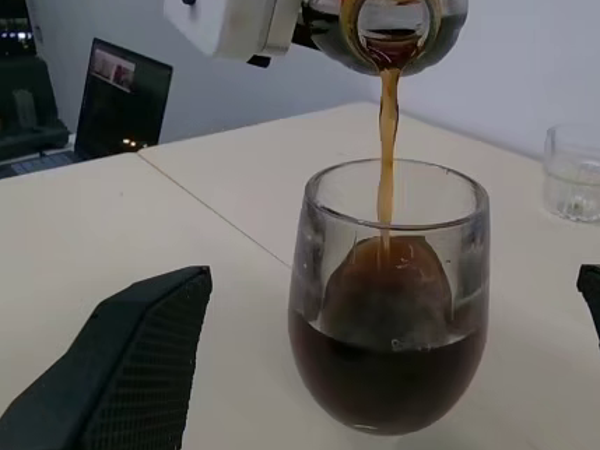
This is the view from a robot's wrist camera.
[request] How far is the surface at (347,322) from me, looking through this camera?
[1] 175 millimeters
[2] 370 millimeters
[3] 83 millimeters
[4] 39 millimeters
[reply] [1] 175 millimeters
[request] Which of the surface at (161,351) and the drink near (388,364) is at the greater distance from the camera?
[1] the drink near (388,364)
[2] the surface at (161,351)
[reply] [1] the drink near (388,364)
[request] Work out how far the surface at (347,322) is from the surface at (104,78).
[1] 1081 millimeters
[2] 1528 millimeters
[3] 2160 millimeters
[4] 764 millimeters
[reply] [1] 1081 millimeters
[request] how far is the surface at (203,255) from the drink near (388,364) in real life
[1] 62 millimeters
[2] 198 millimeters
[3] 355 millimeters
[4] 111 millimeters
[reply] [3] 355 millimeters
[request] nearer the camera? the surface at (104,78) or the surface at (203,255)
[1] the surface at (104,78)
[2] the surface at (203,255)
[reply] [2] the surface at (203,255)
